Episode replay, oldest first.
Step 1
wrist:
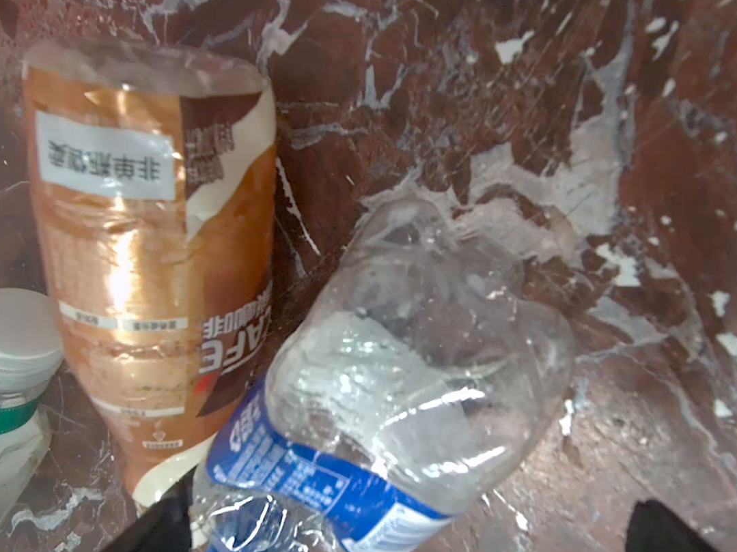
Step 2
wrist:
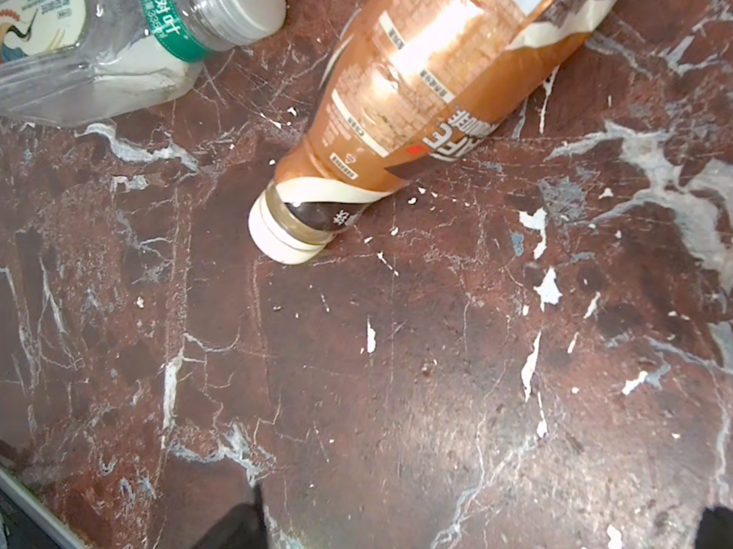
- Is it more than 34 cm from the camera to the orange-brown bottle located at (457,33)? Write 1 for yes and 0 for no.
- 0
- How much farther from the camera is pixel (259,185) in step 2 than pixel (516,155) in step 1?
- 15.5 cm
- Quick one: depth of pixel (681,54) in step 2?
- approx. 14.7 cm
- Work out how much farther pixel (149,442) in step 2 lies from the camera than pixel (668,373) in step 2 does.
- approx. 17.7 cm
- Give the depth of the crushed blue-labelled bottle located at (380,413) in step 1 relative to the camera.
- approx. 9.4 cm
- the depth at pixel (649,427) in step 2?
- approx. 15.9 cm
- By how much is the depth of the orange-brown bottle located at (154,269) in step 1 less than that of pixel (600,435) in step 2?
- 6.0 cm
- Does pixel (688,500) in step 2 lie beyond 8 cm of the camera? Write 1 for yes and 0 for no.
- 1
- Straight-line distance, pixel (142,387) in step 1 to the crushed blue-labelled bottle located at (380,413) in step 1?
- approx. 7.0 cm
